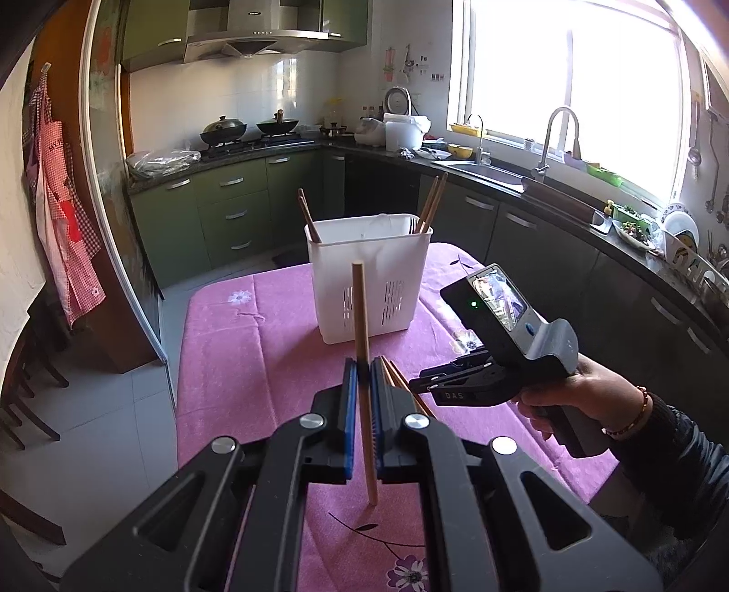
depth from camera for pixel [554, 219] About 28 inches
Is it the case that pixel [478, 279] lies farther from the camera than pixel [530, 140]? No
Is it the case that pixel [415, 333] is closer to the camera than pixel [286, 188]? Yes
how far away is pixel [164, 237] from the camera in this shot About 54 inches
Measure pixel [415, 333] to pixel [478, 279], straight line. About 8 inches
Based on this photo, what's the distance between pixel [286, 188] and pixel [218, 364]? About 64 inches
So how far is pixel [164, 237] from pixel [554, 219]? About 76 inches
Is pixel [218, 364] at less than 26 inches from the camera? Yes
